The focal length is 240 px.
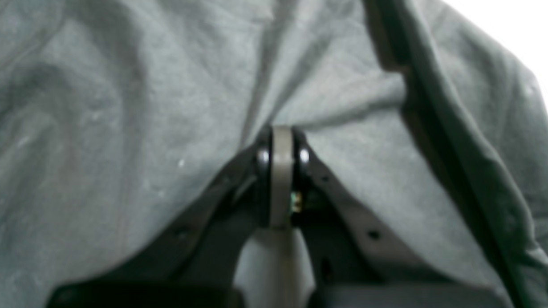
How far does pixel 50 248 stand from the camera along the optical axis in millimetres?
120

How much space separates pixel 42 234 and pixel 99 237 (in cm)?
2.8

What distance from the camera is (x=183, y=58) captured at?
0.136 metres

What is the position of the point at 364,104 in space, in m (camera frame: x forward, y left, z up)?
(0.132, -0.050, 0.027)

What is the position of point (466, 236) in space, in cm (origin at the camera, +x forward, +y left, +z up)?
(12.7, -10.3, -4.4)

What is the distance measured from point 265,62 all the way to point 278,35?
0.018 m

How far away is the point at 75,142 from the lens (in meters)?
0.127

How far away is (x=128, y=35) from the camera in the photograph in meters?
0.132

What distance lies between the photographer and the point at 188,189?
12.7 centimetres

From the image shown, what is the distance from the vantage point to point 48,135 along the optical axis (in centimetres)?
12.5

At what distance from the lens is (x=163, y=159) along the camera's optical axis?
0.413 ft

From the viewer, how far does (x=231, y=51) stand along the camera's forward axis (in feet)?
0.461

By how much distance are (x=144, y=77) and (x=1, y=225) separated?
9.9cm

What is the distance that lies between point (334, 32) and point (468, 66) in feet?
0.288

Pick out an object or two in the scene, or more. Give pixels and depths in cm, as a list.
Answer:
- shirt (120, 104): 13.0 cm
